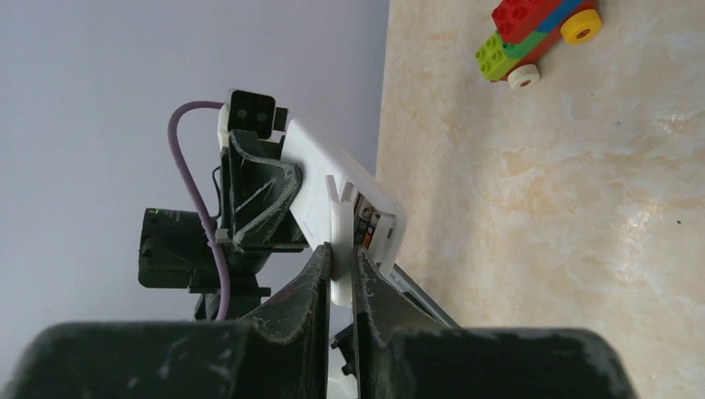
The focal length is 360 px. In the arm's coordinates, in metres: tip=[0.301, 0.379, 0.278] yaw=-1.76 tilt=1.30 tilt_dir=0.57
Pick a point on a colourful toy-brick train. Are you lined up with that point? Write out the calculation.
Colourful toy-brick train: at (532, 21)
Going straight down, the gripper lands at: (694, 220)
Gap right in the picture: about -0.085 m
Gap up in the picture: about 0.153 m
Picture right, in the arm's axes = (cos(yaw), sin(yaw)) = (cos(-1.76), sin(-1.76)) = (-0.188, -0.982)
Picture up, in the arm's axes = (-sin(yaw), cos(yaw)) = (0.982, -0.188)
Move = gap right * picture right + gap up * picture up = -0.085 * (-0.188, -0.982) + 0.153 * (0.982, -0.188) = (0.166, 0.055) m
Goal = tip + move = (0.301, 0.379) + (0.166, 0.055) = (0.467, 0.434) m
Distance to move = sqrt(0.166^2 + 0.055^2) = 0.175 m
Lined up (within 0.02 m)? 0.175 >= 0.02, so no
